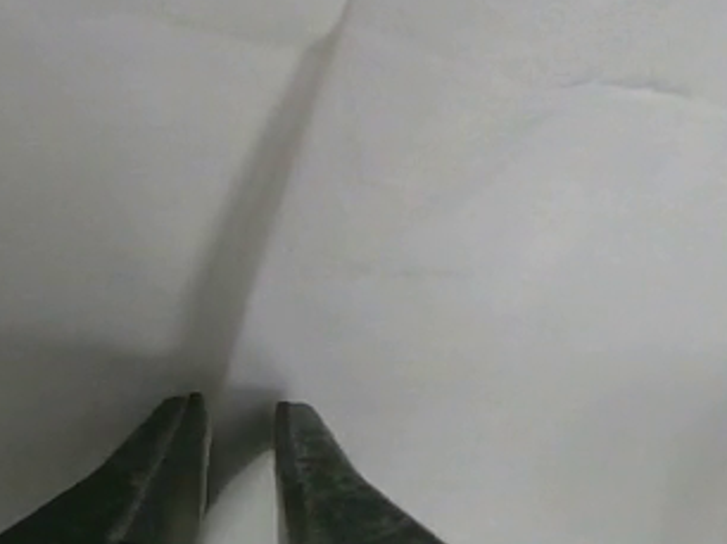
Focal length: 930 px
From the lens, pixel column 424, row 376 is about 161 millimetres away.
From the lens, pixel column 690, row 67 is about 163 millimetres away.
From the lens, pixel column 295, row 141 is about 132 millimetres away.
